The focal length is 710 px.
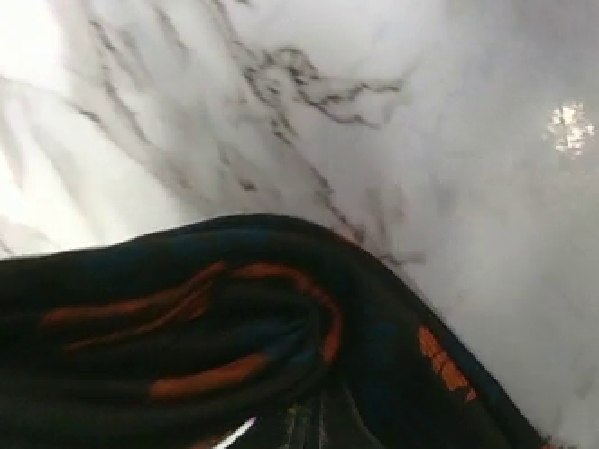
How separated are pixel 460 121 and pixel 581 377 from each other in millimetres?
49

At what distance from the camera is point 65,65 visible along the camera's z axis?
0.594ft

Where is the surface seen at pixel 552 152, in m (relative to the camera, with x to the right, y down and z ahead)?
(0.041, -0.012, 0.113)

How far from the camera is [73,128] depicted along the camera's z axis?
0.186 m

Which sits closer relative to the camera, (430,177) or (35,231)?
(430,177)

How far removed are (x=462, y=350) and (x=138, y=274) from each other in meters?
0.062

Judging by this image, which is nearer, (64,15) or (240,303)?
(240,303)

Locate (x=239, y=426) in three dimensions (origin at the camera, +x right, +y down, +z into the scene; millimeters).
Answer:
(-10, 33, 115)

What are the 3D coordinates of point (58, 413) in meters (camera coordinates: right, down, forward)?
(-0.033, 0.026, 0.098)

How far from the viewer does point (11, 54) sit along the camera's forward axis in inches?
7.60

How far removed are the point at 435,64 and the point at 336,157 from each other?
0.028 m

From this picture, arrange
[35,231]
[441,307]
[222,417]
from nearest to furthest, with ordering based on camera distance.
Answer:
[222,417] → [441,307] → [35,231]

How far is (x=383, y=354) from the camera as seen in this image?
0.439ft

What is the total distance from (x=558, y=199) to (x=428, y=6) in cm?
3.8

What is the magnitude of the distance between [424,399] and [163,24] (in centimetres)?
9.6

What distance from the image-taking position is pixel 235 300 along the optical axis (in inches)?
5.02

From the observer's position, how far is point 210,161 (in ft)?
0.525

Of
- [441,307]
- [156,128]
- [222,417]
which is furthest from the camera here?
[156,128]

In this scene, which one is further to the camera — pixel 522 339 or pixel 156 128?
pixel 156 128

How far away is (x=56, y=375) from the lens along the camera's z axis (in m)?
0.104

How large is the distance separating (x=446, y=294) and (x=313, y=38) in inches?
2.12

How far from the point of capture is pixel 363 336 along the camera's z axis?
13.5 centimetres

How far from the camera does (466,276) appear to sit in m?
0.128
